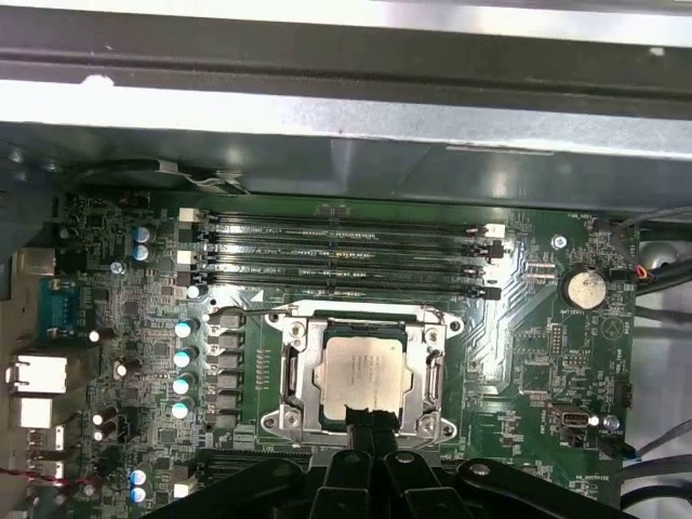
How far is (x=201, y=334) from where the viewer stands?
0.742ft

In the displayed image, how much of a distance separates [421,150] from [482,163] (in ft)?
0.07

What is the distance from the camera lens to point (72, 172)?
0.536 ft

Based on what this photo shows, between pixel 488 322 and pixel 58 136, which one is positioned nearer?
pixel 58 136

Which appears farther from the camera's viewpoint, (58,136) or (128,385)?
(128,385)

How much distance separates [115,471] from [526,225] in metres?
0.26

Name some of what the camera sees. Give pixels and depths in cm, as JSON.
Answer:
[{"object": "cpu", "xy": [362, 369], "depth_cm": 21.9}]

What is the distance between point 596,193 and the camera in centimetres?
16.8

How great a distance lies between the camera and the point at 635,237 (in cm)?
22.7

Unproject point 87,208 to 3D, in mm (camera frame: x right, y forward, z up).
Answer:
(-136, 224, 30)

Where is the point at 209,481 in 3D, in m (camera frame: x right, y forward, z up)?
(-0.070, 0.221, -0.112)

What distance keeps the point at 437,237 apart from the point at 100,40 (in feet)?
0.58

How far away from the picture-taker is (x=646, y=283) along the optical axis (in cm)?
23.7

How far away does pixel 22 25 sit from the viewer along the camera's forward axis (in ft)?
0.23

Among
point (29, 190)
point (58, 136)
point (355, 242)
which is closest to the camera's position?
point (58, 136)

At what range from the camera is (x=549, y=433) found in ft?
0.76

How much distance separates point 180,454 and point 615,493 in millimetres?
234

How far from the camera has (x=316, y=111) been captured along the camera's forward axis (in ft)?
0.24
